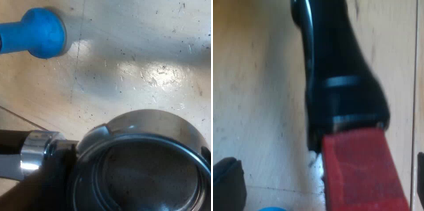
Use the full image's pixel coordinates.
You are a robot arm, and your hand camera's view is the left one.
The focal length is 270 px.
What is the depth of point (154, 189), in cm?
13.1
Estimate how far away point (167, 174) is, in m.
0.128
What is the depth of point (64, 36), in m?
0.277
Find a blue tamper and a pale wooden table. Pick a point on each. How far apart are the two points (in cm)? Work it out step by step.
Blue tamper: pixel (37, 31), depth ≈ 25.2 cm
Pale wooden table: pixel (173, 64), depth ≈ 24.8 cm
Gap across the image ≈ 12.8 cm
Depth gap = 25.2 - 24.8 = 0.4 cm
Distance = √(gap across the image² + depth gap²) = √(12.8² + 0.4²) = 12.8 cm
